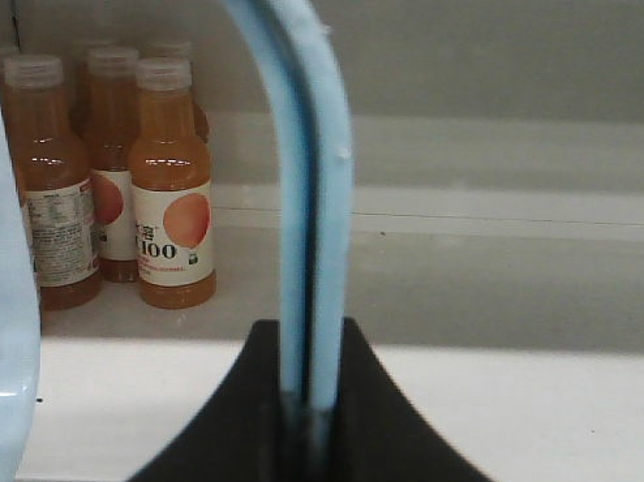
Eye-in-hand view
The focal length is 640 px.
> Tell me if pixel x=103, y=360 is beyond 73cm from the camera.
[A] Yes
[B] No
B
> Tell me if pixel x=128, y=202 is beyond 40cm from the camera.
[A] Yes
[B] No
A
> Tell me if pixel x=373, y=404 is beyond 5cm from the camera.
[A] No
[B] Yes
B
> Tell me if pixel x=351, y=365 is beyond 5cm from the camera.
[A] No
[B] Yes
B
